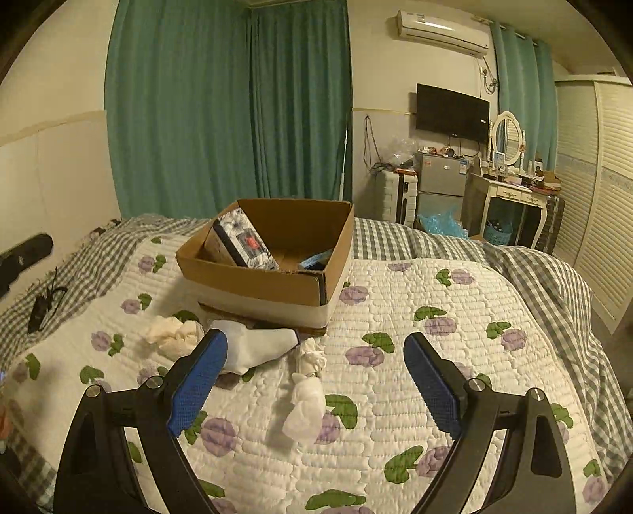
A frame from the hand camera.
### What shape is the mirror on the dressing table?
The mirror is oval.

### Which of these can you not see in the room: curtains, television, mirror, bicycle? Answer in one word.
Bicycle

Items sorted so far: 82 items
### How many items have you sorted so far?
82 items

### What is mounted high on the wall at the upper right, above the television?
A white air conditioner

### How far is the floral-patterned pack at (245,241) from me, looking through this camera? A rough figure will do. Tell me briefly.
Close to 31 centimetres.

